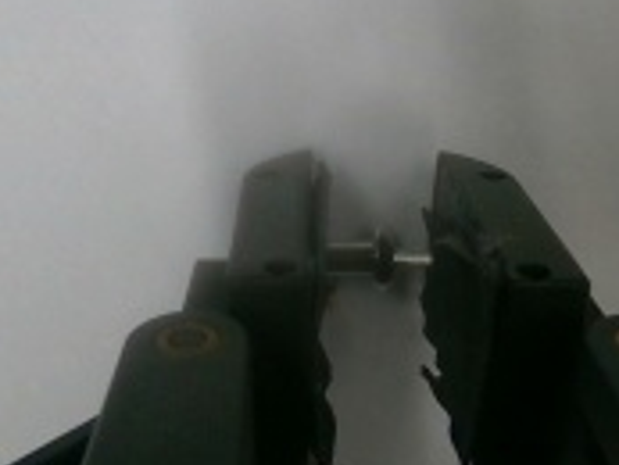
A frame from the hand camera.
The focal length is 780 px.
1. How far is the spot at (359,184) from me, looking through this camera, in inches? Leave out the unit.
4.4
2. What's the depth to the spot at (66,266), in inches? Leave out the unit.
4.5
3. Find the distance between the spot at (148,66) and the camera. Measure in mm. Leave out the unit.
107
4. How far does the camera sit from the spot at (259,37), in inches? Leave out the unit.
4.2
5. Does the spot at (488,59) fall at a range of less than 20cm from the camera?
Yep.
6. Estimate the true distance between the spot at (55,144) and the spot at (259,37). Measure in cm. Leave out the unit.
3.3
